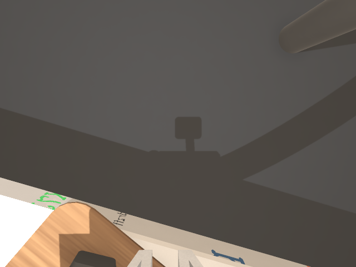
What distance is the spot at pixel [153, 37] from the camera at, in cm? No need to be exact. 86 cm.
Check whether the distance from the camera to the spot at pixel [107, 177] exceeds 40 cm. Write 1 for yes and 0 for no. 1
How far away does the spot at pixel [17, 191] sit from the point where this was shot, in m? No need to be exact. 0.17 m.
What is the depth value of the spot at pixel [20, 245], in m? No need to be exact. 0.16 m.
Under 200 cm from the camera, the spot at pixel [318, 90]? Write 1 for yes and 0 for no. 1
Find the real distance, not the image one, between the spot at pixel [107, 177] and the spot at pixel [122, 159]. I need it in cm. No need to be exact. 8 cm.
